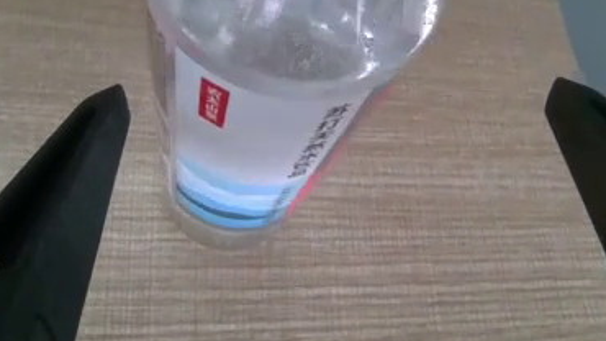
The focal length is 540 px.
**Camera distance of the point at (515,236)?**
267 millimetres.

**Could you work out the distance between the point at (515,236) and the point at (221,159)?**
192 millimetres.

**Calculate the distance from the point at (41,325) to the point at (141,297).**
148 millimetres.

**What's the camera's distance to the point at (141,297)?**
221 millimetres.

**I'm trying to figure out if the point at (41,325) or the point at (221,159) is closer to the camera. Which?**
The point at (41,325).

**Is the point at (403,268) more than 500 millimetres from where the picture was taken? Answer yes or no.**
No.

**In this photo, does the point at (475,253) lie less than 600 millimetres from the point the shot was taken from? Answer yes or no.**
Yes.

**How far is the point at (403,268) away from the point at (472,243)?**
38 millimetres.

